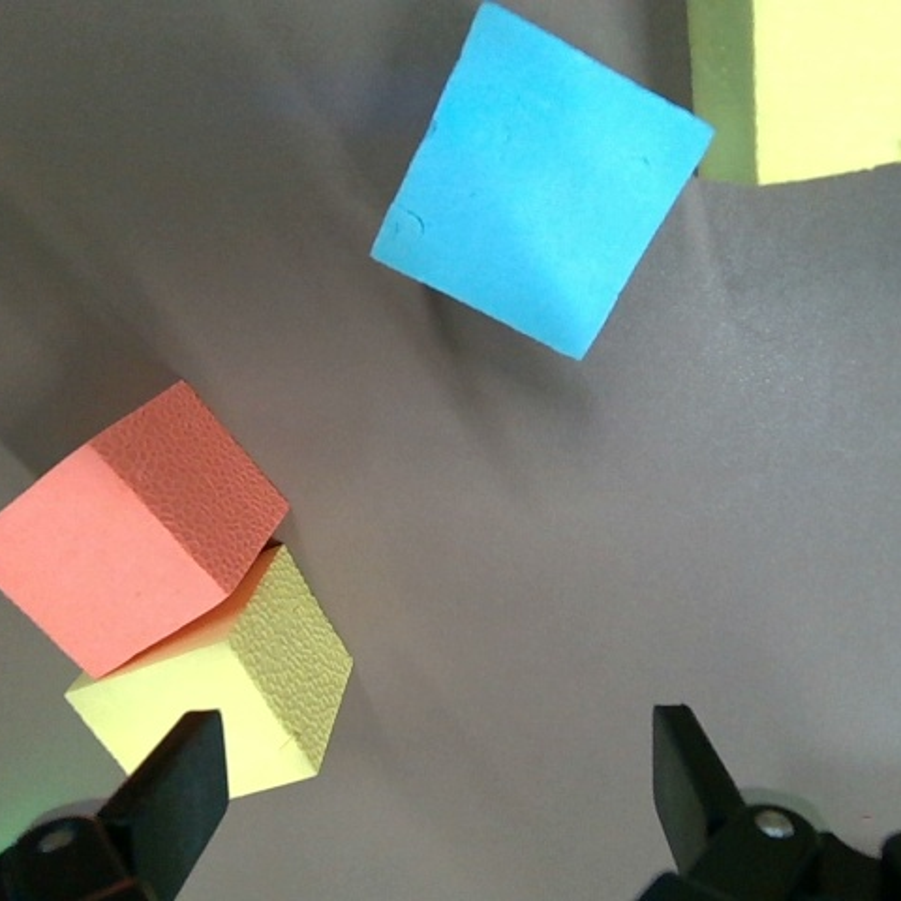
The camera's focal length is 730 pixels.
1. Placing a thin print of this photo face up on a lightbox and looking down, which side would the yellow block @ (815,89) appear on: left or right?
Right
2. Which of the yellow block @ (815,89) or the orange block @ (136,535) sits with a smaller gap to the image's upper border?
The yellow block
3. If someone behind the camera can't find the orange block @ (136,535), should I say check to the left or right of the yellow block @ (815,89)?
Left
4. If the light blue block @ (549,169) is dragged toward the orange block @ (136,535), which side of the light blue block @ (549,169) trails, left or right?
Right
